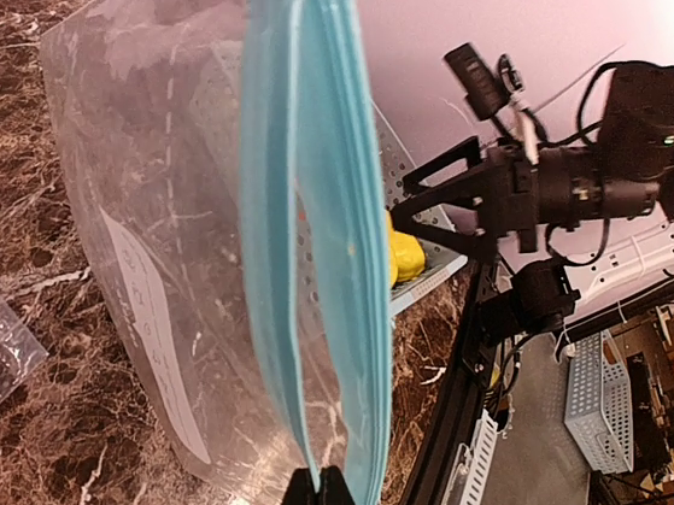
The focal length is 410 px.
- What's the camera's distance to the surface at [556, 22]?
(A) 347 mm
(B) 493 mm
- (B)
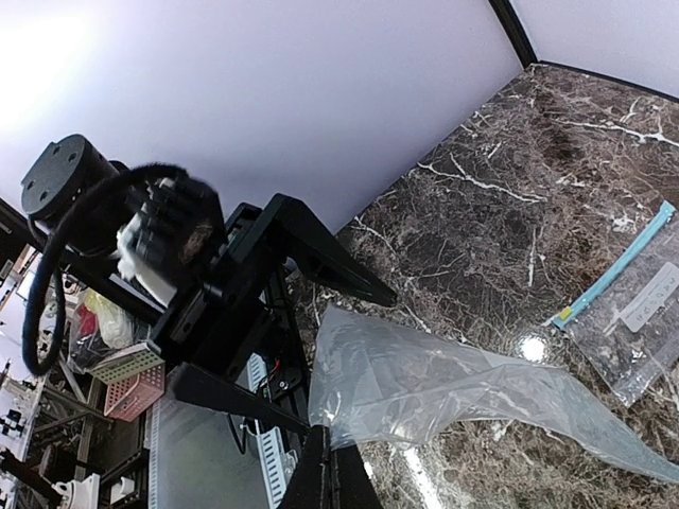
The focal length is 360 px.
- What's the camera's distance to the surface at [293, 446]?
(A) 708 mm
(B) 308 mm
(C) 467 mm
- (C)
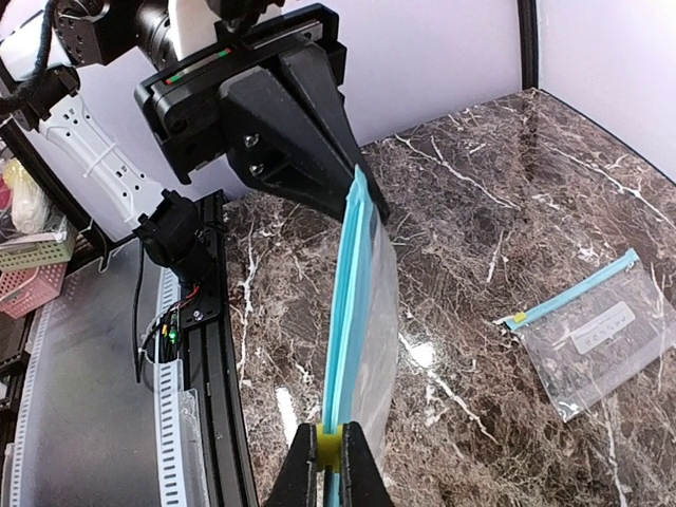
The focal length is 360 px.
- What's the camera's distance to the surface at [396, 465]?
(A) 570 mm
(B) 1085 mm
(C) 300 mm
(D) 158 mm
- (C)
